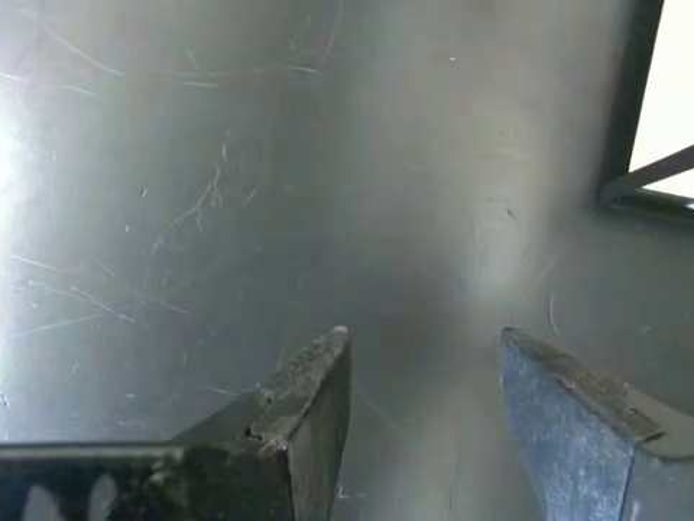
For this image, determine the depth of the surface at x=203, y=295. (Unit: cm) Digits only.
30.7
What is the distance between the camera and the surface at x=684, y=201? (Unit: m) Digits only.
0.225
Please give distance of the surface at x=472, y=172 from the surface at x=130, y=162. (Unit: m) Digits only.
0.221
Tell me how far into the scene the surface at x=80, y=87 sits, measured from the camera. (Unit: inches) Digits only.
12.9
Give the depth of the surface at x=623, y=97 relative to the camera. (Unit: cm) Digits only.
26.9
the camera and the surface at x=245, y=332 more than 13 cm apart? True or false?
true
